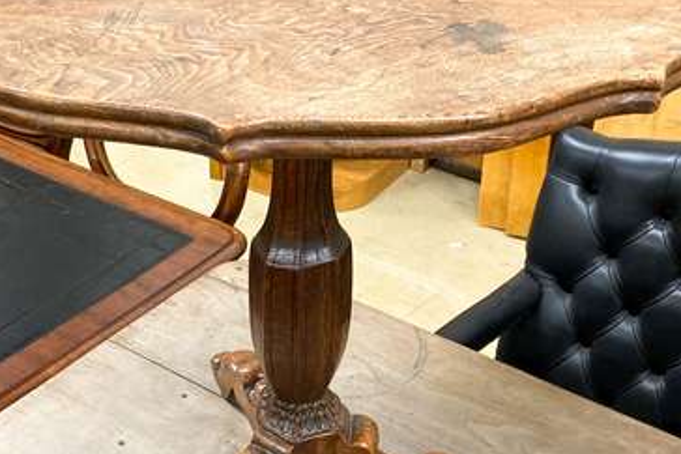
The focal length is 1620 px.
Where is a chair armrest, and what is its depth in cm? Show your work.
Location: (494, 312)
Edge pixels: (446, 339), (537, 283)
Size in the image = sqrt((537 - 446)^2 + (339 - 283)^2) = 107 px
Real size ≈ 15.6 cm
Distance = focal length * real size / size in the image = 1620 * 15.6 / 107 = 236.2 cm
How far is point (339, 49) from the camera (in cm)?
157.3
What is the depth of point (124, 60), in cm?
155.1
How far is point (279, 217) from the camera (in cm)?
188.0
